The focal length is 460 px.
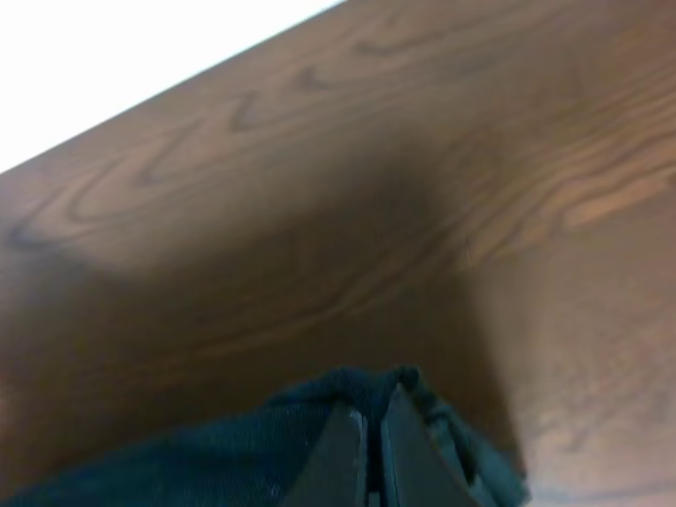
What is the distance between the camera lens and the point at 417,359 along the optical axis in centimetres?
42.6

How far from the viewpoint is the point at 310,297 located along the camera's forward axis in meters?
0.47

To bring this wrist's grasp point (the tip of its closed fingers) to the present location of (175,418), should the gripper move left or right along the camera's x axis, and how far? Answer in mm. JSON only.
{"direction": "left", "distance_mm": 176}

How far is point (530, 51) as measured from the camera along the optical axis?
45.1 centimetres

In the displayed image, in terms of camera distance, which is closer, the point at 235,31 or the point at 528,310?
the point at 528,310

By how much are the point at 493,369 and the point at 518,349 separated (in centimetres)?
2.9

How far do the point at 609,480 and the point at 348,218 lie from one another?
32.9 centimetres

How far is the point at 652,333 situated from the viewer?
1.211ft

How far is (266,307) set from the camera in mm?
484

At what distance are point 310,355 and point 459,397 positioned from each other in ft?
0.49

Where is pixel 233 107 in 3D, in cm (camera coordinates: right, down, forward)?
(-12.3, -17.3, 54.9)

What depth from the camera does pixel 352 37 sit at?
1.702 ft

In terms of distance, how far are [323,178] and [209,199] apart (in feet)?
0.45

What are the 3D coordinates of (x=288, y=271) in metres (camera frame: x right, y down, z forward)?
(-0.051, 0.019, 0.485)

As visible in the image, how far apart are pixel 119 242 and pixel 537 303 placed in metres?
0.47

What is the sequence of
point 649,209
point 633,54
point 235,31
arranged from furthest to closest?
point 235,31 > point 633,54 > point 649,209

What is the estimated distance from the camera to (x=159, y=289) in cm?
52.9

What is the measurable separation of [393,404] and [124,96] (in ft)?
2.00

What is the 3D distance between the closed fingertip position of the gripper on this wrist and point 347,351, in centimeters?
36.0

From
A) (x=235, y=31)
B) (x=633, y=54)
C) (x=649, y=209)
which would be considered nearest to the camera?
(x=649, y=209)

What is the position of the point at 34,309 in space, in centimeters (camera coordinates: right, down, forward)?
(-36.7, 6.8, 57.8)

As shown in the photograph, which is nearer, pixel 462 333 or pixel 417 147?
pixel 462 333

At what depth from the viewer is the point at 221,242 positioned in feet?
1.70

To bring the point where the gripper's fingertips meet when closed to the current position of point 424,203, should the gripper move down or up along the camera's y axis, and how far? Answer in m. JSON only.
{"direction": "up", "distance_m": 0.084}

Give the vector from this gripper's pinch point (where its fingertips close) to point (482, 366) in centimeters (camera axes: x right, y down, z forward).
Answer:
(12.5, 6.9, 31.3)

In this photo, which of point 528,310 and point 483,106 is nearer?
point 528,310

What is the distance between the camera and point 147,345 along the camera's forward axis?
0.52 meters
